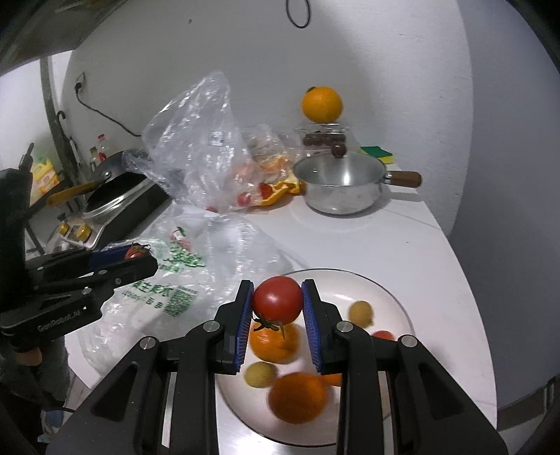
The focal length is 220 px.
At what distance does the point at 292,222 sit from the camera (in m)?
0.364

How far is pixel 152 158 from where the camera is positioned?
1.176 feet

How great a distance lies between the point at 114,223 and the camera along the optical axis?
1.185ft

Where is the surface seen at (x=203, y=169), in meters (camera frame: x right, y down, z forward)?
(-0.137, -0.111, 0.381)

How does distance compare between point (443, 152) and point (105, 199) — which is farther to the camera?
point (443, 152)

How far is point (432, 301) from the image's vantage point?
18.9 cm

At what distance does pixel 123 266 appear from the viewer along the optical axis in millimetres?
125

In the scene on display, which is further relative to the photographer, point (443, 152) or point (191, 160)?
point (443, 152)

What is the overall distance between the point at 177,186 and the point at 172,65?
0.449m

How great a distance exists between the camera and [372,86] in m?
0.450

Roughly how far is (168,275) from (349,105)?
1.928ft

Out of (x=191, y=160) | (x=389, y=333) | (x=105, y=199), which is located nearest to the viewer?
(x=389, y=333)

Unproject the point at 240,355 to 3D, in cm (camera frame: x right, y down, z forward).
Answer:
(-1.3, 4.6, 6.8)

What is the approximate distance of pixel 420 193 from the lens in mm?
596

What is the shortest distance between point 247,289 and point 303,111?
0.466m

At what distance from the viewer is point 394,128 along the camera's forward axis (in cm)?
50.3

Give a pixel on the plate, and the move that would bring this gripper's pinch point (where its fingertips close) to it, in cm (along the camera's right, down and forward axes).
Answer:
(386, 310), offset (10.5, 4.2, 4.8)

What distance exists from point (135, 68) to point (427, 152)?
3.388ft
